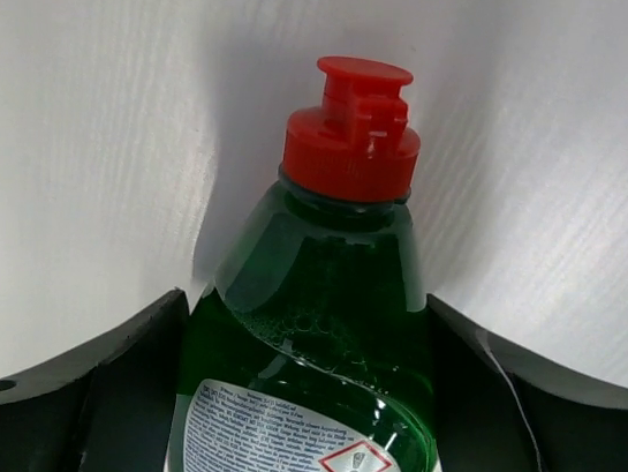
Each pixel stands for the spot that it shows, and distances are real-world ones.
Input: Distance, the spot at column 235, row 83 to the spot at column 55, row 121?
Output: From the spot at column 235, row 83 to the spot at column 55, row 121 it is 57 mm.
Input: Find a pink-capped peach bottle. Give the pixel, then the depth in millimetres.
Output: There isn't a pink-capped peach bottle in this view.
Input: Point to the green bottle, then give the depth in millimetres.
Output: column 310, row 412, 93 mm
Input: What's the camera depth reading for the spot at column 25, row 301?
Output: Seen from the camera, the spot at column 25, row 301 lies at a depth of 172 mm.
